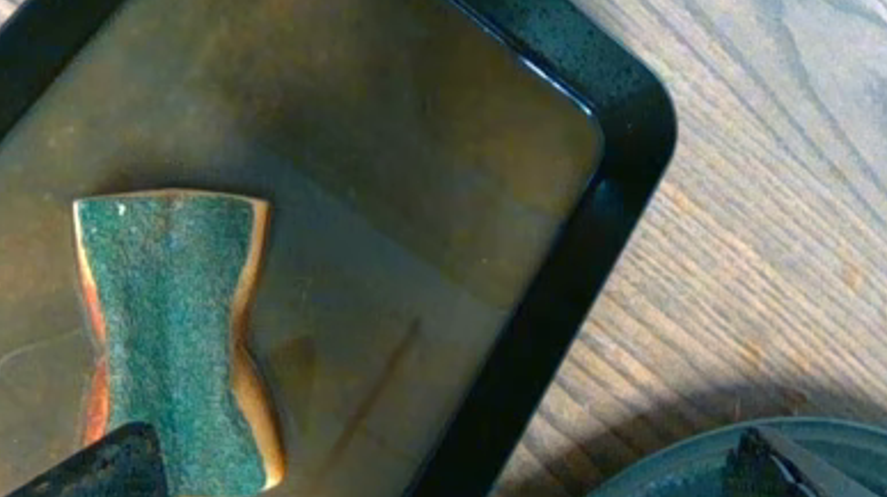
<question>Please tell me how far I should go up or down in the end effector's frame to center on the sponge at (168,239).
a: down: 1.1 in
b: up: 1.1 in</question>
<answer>a</answer>
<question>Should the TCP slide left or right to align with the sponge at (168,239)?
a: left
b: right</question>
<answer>a</answer>
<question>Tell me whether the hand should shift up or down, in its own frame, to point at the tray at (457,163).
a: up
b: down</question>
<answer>b</answer>
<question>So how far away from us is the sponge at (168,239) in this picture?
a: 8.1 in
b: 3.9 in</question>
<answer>a</answer>
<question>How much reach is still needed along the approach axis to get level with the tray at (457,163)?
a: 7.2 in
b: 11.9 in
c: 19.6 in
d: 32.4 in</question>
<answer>a</answer>
